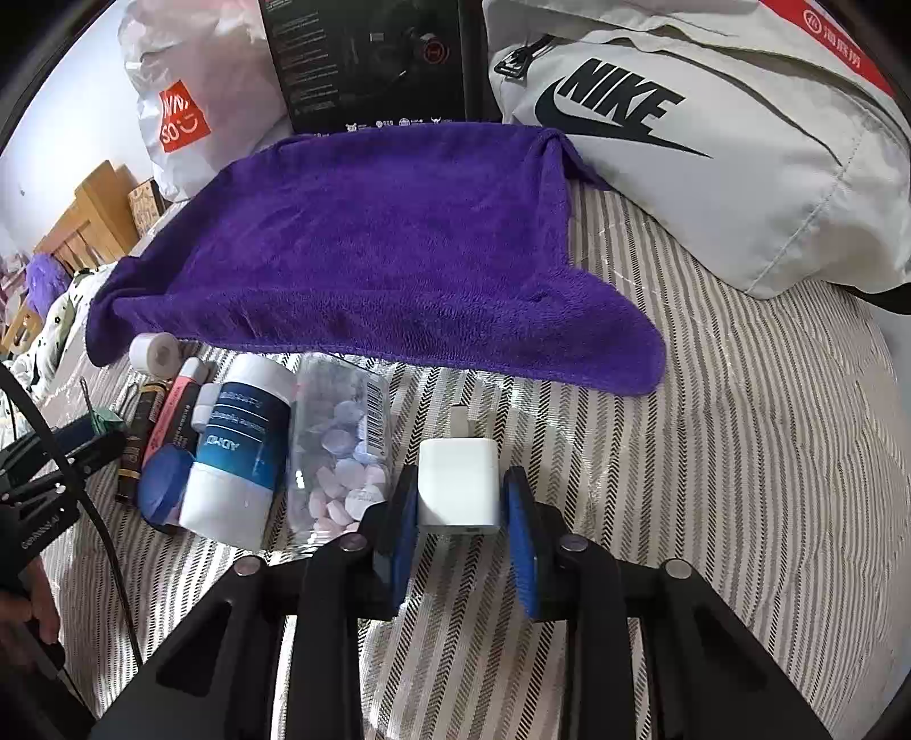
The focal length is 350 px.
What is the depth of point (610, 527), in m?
0.115
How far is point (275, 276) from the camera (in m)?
0.191
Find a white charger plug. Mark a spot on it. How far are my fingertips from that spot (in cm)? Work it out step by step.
Where the fingertips would meet: pixel (466, 484), depth ~ 12.9 cm
White charger plug: pixel (459, 490), depth ~ 10.2 cm
Forward = object depth - fingertip depth = 10.2 - 12.9 = -2.7 cm
Right of the fingertips ~ -0.2 cm
Down from the fingertips ~ -0.6 cm
Straight-line distance = sqrt(forward**2 + right**2 + down**2) = sqrt((-2.7)**2 + (-0.2)**2 + (-0.6)**2) = 2.8 cm
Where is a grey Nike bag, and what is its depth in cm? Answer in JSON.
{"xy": [712, 137], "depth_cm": 11.7}
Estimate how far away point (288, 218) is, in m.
0.224
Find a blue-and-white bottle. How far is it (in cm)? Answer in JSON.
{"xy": [242, 450], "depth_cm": 10.8}
